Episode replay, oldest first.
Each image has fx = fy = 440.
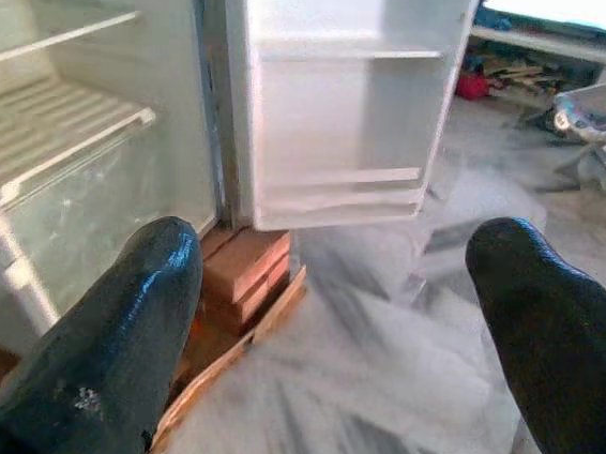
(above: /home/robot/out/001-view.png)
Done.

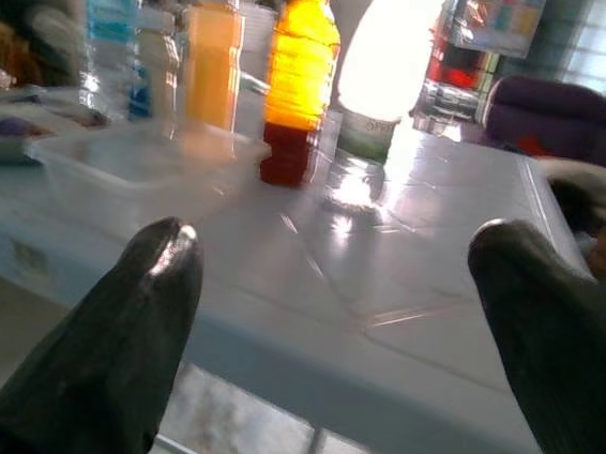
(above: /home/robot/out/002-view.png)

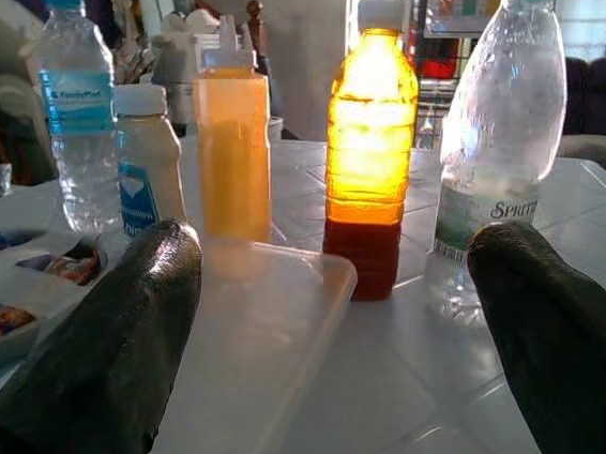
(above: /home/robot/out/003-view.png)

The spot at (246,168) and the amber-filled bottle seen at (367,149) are 9.5 centimeters apart.
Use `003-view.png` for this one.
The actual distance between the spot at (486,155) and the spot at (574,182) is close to 40.2 centimeters.
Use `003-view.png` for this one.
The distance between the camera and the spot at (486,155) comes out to 26.9 centimeters.
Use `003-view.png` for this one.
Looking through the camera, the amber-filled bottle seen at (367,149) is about 29.4 centimeters away.
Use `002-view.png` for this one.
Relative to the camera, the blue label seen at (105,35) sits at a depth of 51.1 centimeters.
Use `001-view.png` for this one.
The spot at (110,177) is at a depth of 74.7 centimeters.
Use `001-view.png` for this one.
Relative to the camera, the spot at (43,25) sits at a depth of 79.4 centimeters.
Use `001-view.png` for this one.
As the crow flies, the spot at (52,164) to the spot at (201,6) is 32.4 centimeters.
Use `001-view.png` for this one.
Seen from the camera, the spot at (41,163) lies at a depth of 63.9 centimeters.
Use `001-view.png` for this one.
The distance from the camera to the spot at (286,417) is 86.3 centimeters.
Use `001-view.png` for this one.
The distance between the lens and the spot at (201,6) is 65.3 centimeters.
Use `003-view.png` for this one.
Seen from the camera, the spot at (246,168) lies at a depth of 33.3 centimeters.
